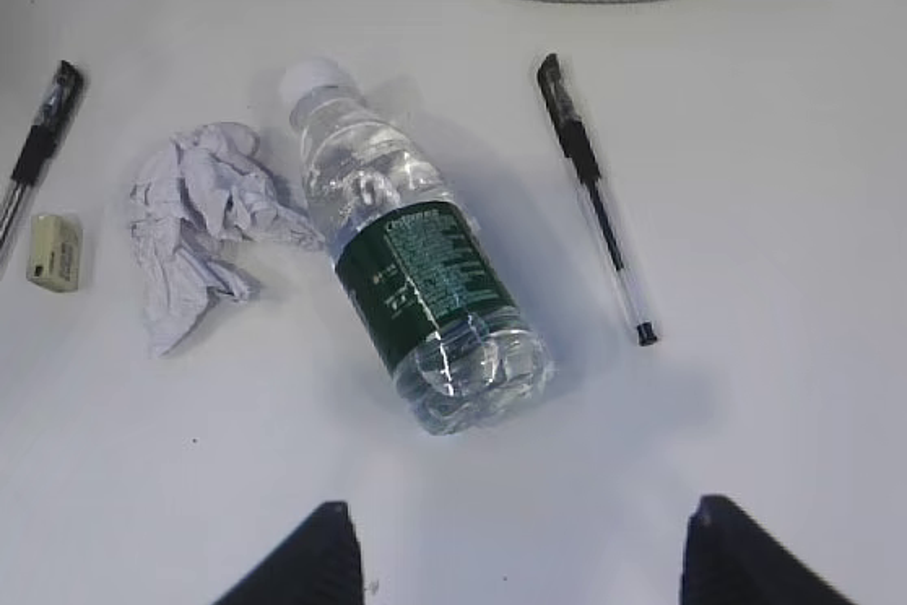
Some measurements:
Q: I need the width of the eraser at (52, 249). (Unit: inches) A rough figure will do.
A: about 1 inch
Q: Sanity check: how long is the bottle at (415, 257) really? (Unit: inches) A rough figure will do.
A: about 7 inches
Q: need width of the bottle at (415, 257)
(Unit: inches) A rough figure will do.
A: about 2 inches
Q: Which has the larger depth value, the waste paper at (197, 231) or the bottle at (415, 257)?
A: the waste paper
